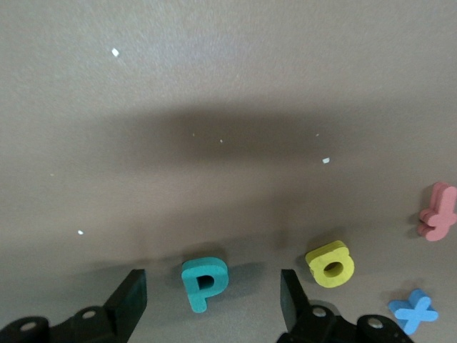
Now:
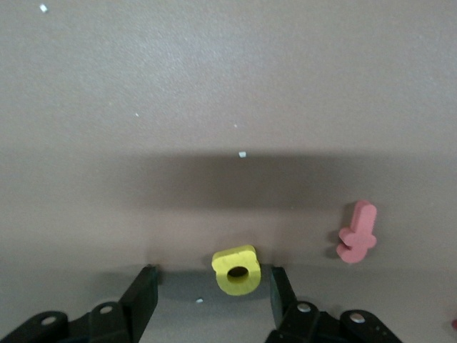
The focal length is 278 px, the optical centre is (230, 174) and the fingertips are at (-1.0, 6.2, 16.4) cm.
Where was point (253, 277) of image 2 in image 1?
[347, 269]
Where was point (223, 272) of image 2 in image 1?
[319, 270]
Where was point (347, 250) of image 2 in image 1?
[430, 230]
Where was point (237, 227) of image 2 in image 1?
[325, 227]
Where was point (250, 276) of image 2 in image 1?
[345, 269]
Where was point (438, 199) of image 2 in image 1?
out of view
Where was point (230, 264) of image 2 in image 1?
[326, 262]
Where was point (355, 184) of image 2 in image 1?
[431, 169]
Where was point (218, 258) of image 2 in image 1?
[315, 258]
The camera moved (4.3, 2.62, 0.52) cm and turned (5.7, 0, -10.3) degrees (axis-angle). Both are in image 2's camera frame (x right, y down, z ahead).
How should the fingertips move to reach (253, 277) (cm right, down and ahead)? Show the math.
Match in image 1: (347, 269)
Lens distortion: small
With the camera's turn undone = (347, 269) rotated by (-5.7, 0, 10.3) degrees = (330, 322)
Parallax in x = 330 − 253 = 77 px
Pixels from centre = 330 − 230 = 100 px
Depth = (focal length × move right − pixels from centre × move ahead) ÷ parallax = (278 × 4.3 − 100 × 0.52) ÷ 77 = (1195.4 − 52) ÷ 77 = 1143.4 ÷ 77 = 14.8 cm
Right of the camera = (x − centre x) × depth ÷ focal length = (253 − 230) × 14.8 ÷ 278 = 1.2 cm
Down from the camera = (y − centre y) × depth ÷ focal length = (277 − 174) × 14.8 ÷ 278 = 5.5 cm
From the fingertips = (right, down, depth) − fingertips = (1.2, 5.5, 14.8) − (-1.0, 6.2, 16.4) = (2.2, -0.7, -1.6) cm
Would closing now pinch that exact spot? maybe
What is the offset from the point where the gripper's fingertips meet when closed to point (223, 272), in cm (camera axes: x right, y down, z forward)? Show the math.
Match in image 1: (319, 270)
Lens distortion: small
With the camera's turn undone = (319, 270) rotated by (-5.7, 0, 10.3) degrees = (301, 317)
Parallax in x = 301 − 223 = 78 px
Pixels from centre = 301 − 230 = 71 px
Depth = (focal length × move right − pixels from centre × move ahead) ÷ parallax = (278 × 4.3 − 71 × 0.52) ÷ 78 = (1195.4 − 36.92) ÷ 78 = 1158.48 ÷ 78 = 14.9 cm
Right of the camera = (x − centre x) × depth ÷ focal length = (223 − 230) × 14.9 ÷ 278 = -0.4 cm
Down from the camera = (y − centre y) × depth ÷ focal length = (272 − 174) × 14.9 ÷ 278 = 5.3 cm
From the fingertips = (right, down, depth) − fingertips = (-0.4, 5.3, 14.9) − (-1.0, 6.2, 16.4) = (0.6, -0.9, -1.5) cm
Would closing now pinch that exact spot? maybe
